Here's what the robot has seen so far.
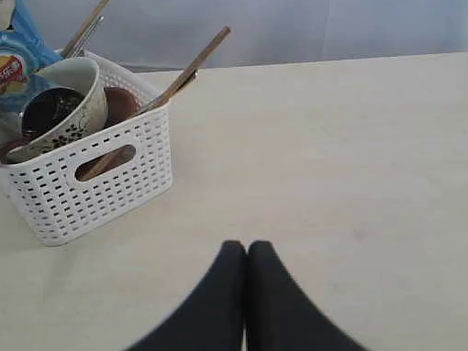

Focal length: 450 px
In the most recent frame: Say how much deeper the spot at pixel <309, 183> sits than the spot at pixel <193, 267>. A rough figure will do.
3 inches
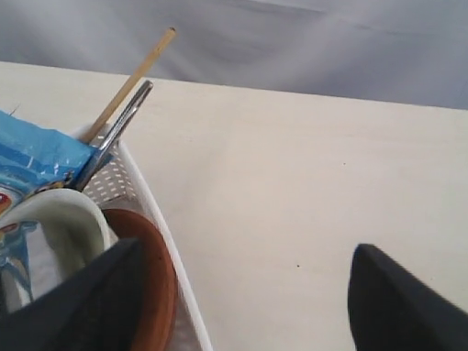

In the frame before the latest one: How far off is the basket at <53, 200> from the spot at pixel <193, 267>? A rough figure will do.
5 inches
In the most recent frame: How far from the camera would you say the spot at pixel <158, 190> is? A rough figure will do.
16 inches
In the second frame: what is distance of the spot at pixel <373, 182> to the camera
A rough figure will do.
15 inches
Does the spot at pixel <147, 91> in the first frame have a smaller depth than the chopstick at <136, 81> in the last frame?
nope
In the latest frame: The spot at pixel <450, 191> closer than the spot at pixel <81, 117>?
yep
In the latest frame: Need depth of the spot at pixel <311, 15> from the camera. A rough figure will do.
27 inches
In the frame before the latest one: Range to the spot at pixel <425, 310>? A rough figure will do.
12 inches
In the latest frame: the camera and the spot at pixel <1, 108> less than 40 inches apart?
yep
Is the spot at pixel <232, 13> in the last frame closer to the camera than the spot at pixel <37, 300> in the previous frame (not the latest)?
nope
